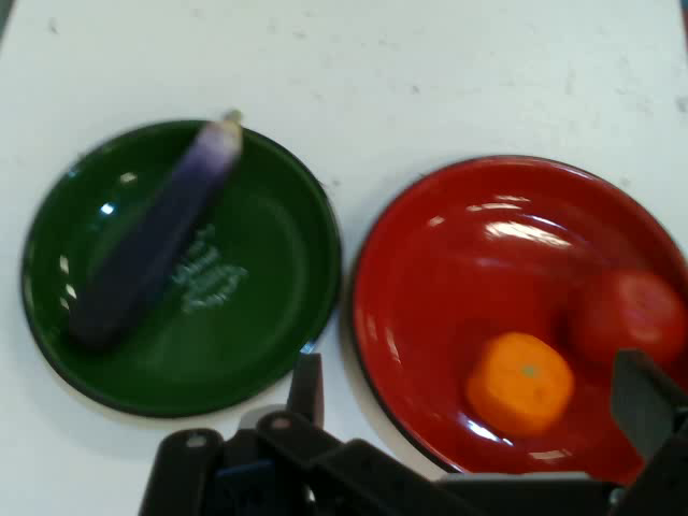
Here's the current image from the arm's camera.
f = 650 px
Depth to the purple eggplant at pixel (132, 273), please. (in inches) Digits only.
17.0
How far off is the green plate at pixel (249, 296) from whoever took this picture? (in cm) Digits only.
47.3
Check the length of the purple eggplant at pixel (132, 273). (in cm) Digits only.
18.6
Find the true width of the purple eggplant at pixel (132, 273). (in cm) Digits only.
3.4
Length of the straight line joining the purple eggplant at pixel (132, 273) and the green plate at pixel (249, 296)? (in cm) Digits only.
8.4
